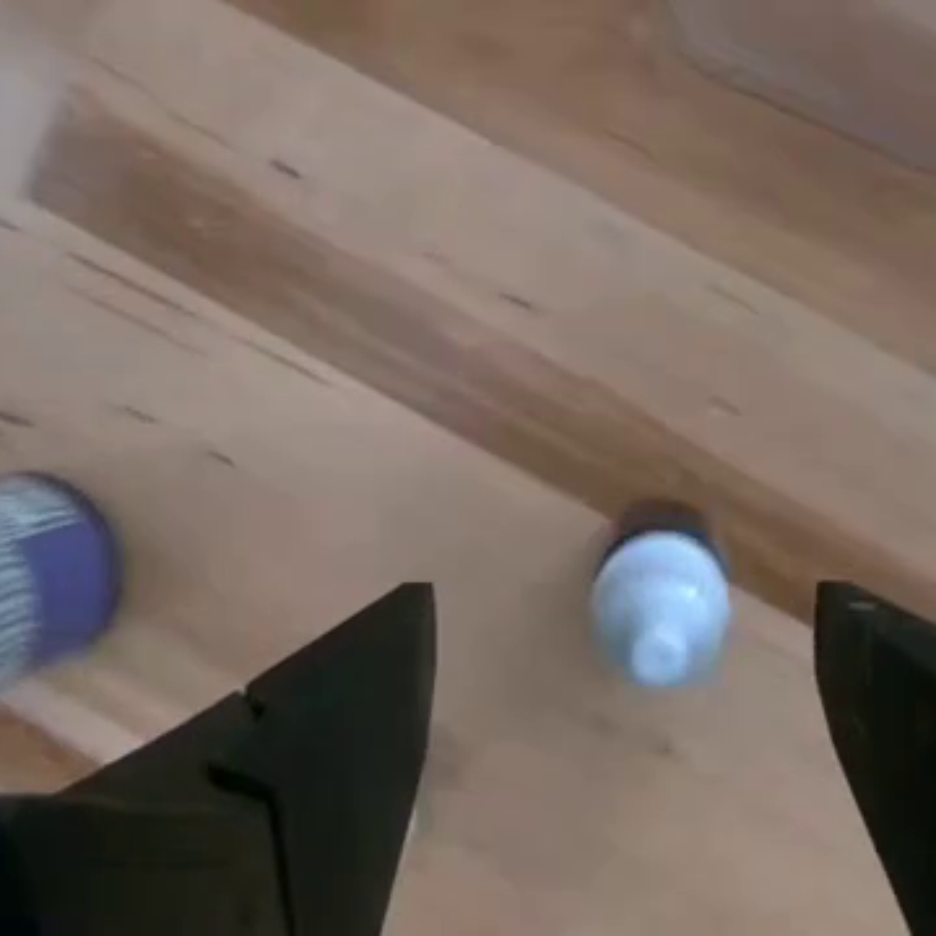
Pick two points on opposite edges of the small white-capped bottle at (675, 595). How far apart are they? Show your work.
Real size: about 1.7 cm
Endpoints: (594, 595), (729, 595)
Apparent size = 729 - 594 = 135 px
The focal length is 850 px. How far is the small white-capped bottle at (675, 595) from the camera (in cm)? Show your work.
Distance from the camera = focal length * real size / apparent size = 850 * 1.7 / 135 = 10.7 cm
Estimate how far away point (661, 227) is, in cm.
13.1
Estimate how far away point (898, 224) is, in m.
0.126
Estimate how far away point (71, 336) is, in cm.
14.7
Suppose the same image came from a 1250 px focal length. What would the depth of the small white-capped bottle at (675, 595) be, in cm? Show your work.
Distance from the camera = focal length * real size / apparent size = 1250 * 1.7 / 135 = 15.7 cm
